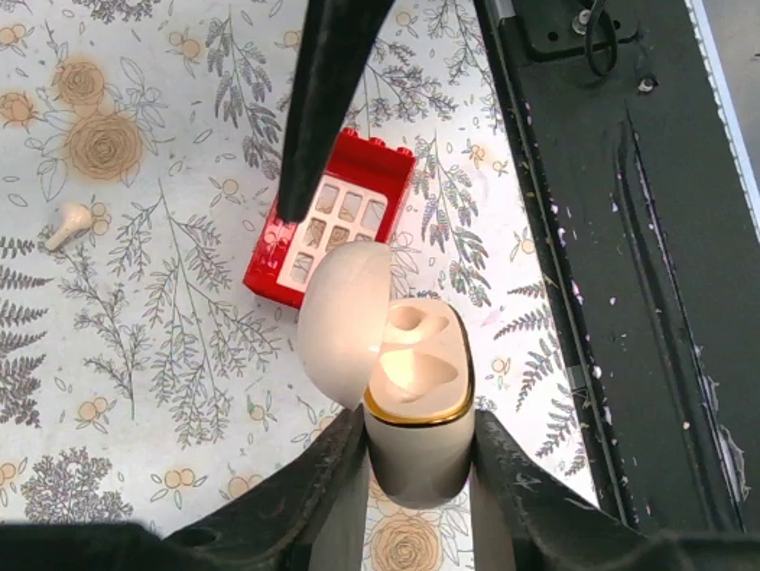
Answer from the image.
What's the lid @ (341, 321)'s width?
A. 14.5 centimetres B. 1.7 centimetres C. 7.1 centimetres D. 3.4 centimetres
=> B. 1.7 centimetres
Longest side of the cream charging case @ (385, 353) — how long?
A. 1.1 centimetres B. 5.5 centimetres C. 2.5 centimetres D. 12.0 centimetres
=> B. 5.5 centimetres
